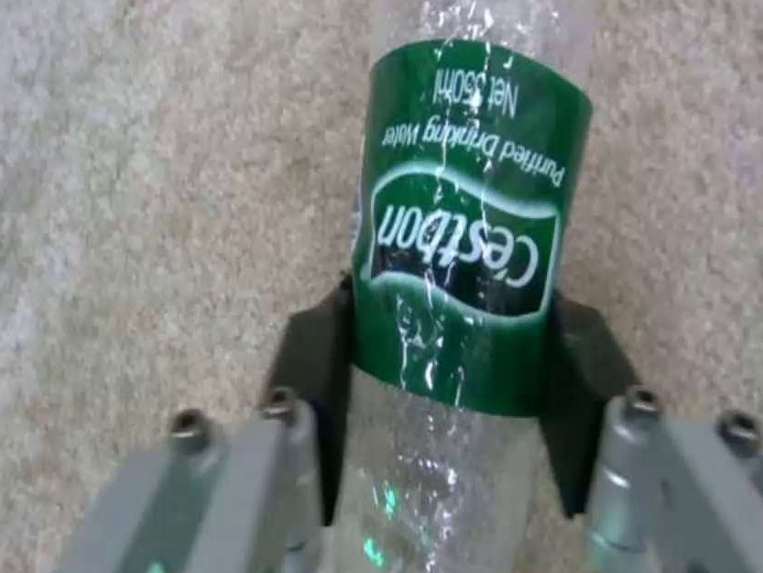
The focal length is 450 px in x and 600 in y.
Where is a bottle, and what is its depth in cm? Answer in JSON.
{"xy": [476, 124], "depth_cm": 9.3}
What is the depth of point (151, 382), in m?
0.159
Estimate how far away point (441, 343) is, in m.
0.097
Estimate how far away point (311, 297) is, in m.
0.150
